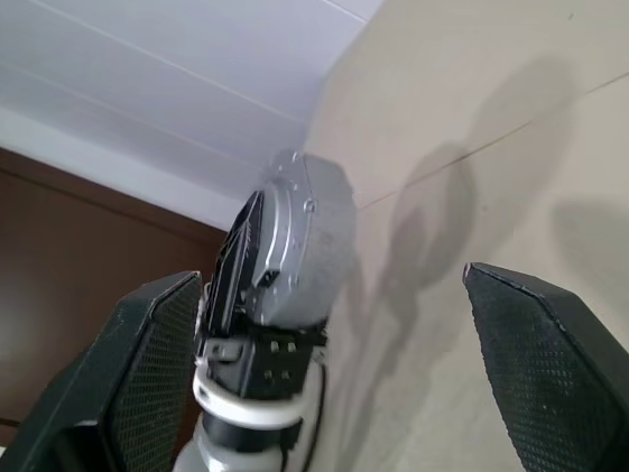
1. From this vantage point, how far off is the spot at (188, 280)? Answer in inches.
~3.7 in.
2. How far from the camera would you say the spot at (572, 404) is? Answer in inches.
~2.7 in.
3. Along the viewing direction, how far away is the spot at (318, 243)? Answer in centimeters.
~16.6 cm.
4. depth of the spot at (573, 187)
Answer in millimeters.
~199 mm.
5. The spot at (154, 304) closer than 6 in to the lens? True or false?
True.
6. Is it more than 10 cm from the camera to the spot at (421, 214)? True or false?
True.
